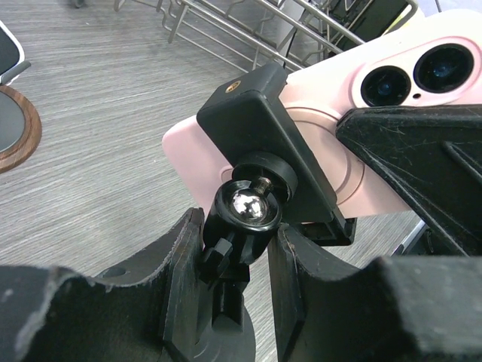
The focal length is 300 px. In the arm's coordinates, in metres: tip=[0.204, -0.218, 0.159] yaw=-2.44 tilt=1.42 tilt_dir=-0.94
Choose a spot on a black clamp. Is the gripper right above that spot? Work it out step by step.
Black clamp: pixel (263, 136)
Where the gripper would land: (235, 218)
Gap right in the picture ≈ -0.011 m (measured in the arm's xy plane; from this camera angle, the point appears right of the landing spot)
Gap up in the picture ≈ 0.016 m
Picture right, in the arm's axes = (cos(yaw), sin(yaw)) = (cos(-2.44), sin(-2.44)) = (-0.764, -0.645)
Picture up, in the arm's axes = (-sin(yaw), cos(yaw)) = (0.645, -0.764)
Move = gap right × picture right + gap up × picture up = -0.011 × (-0.764, -0.645) + 0.016 × (0.645, -0.764) = (0.019, -0.005) m
Goal = tip + move = (0.204, -0.218) + (0.019, -0.005) = (0.223, -0.223) m
Length of the move = √(0.019² + (-0.005)²) = 0.01965 m
Lined up (within 0.02 m)? 0.01965 < 0.02, so yes
